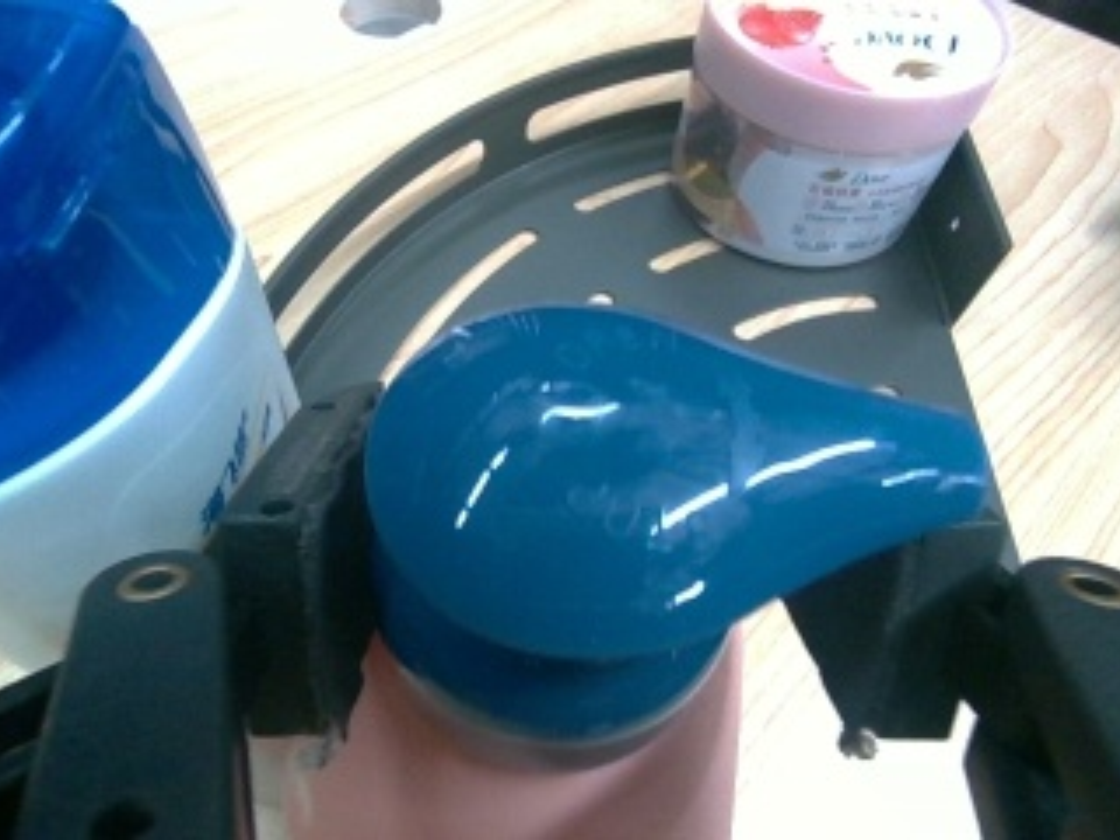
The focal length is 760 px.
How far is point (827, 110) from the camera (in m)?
0.224
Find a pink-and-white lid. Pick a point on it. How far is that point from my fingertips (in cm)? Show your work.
Where the fingertips would meet: pixel (569, 471), depth ≈ 11.4 cm
Pink-and-white lid: pixel (862, 75), depth ≈ 22.4 cm
Forward = object depth - fingertip depth = 22.4 - 11.4 = 11.0 cm
Right of the fingertips ≈ 9.7 cm
Down from the fingertips ≈ -11.0 cm
Distance = sqrt(forward^2 + right^2 + down^2) = sqrt(11.0^2 + 9.7^2 + (-11.0)^2) = 18.3 cm
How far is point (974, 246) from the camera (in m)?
0.249
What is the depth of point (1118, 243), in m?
0.292
